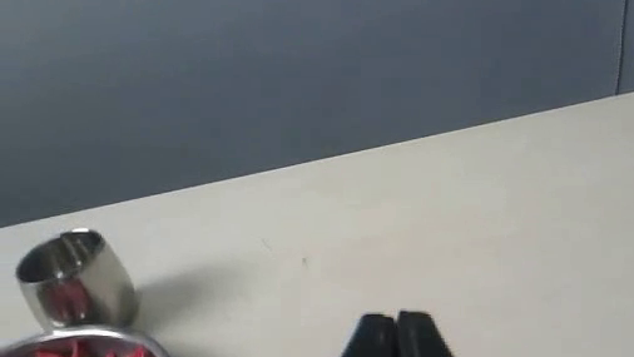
What is the Euclidean distance from the gripper fingertips to the cup at (73,281)?
=> 432 mm
Please find the distance between the bowl at (102,340) and the gripper's fingertips.
=> 423 mm
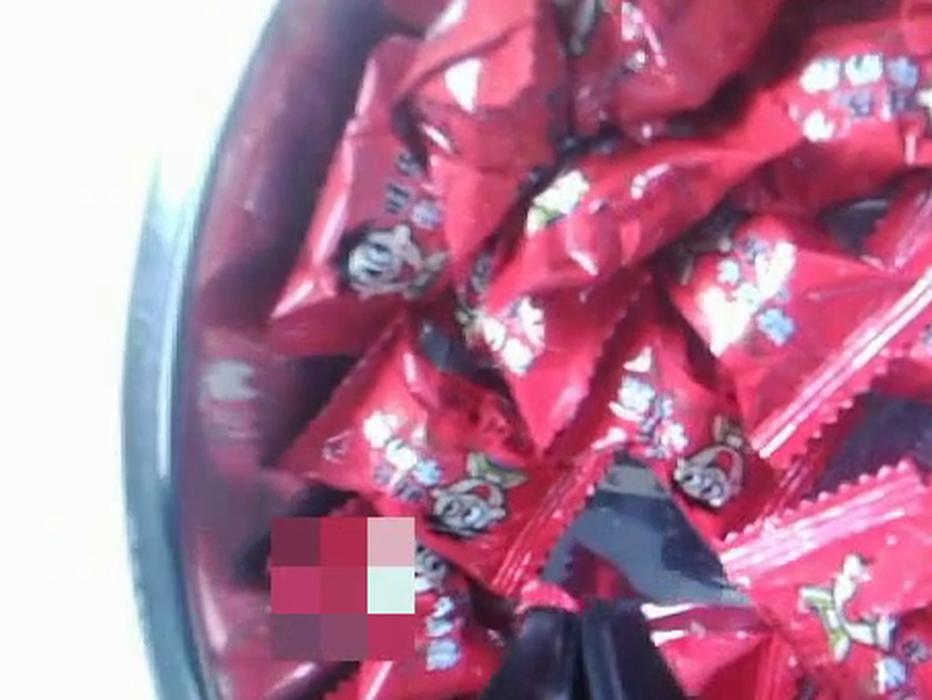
What is the Euclidean distance from the gripper fingertips to the cartoon-face candy at (469,506)?
=> 42 mm
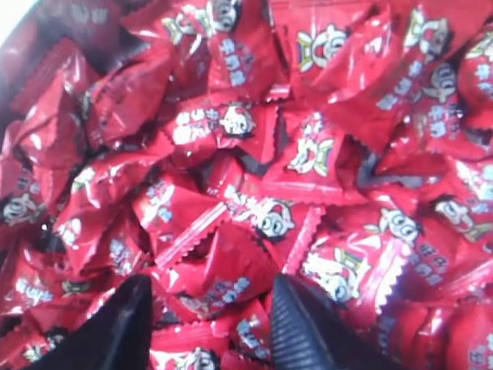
What is the Euclidean distance from the gripper fingertips to the cartoon-face candy at (318,49)?
=> 77 mm
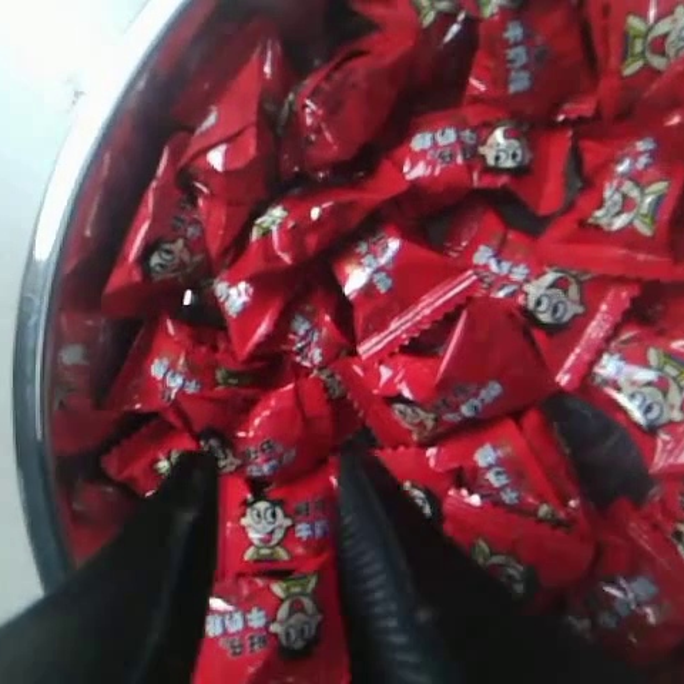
What is the Euclidean distance from the gripper fingertips to the cartoon-face candy at (656,43)?
=> 108 mm
